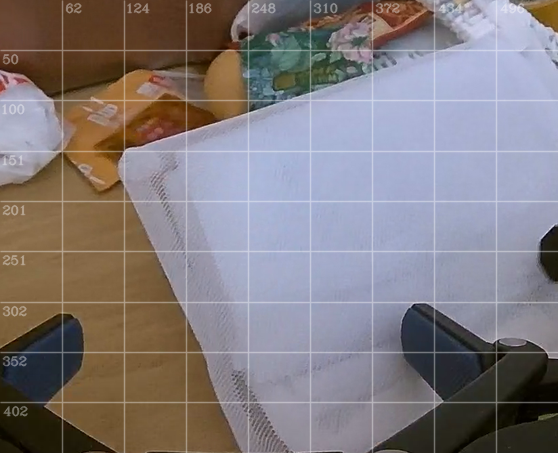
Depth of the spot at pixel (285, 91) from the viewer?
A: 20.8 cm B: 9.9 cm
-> A
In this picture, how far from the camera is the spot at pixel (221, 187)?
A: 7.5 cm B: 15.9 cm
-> B
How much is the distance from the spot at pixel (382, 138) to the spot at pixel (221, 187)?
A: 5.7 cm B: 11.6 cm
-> A
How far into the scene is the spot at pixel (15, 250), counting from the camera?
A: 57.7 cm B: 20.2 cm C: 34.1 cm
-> B
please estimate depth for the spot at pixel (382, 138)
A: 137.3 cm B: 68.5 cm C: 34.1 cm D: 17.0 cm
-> D
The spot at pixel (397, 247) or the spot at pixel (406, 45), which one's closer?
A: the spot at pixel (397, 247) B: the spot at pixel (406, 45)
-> A
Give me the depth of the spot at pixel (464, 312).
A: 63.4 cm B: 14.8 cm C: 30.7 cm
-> B
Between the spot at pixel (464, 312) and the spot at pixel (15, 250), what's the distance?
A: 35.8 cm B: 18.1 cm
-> B
